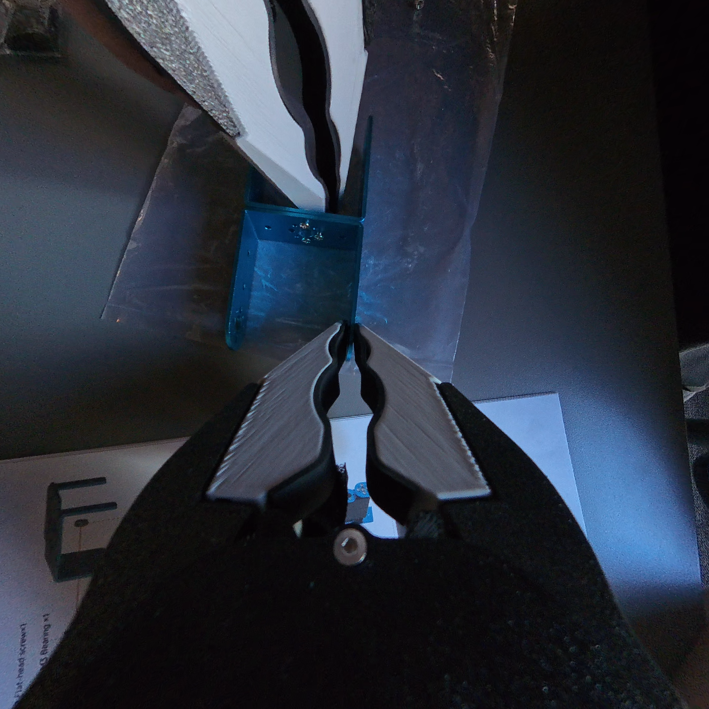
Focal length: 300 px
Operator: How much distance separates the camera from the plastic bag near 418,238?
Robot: 16.9 centimetres
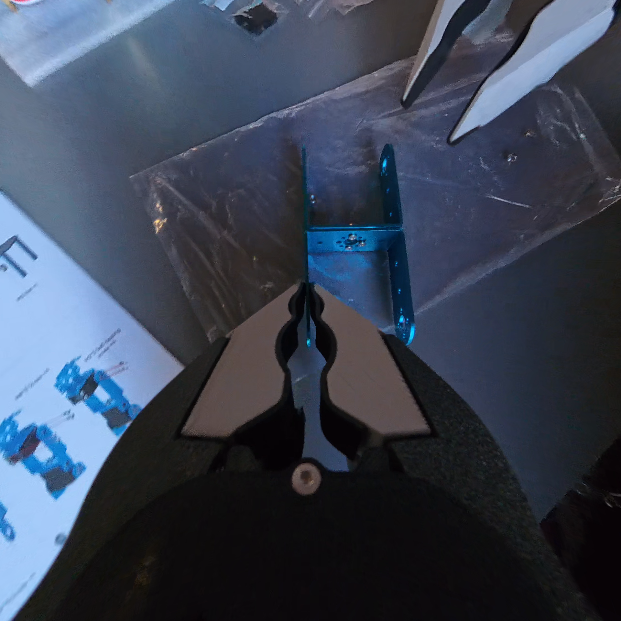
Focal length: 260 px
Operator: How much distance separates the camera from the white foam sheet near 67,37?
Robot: 19.5 centimetres
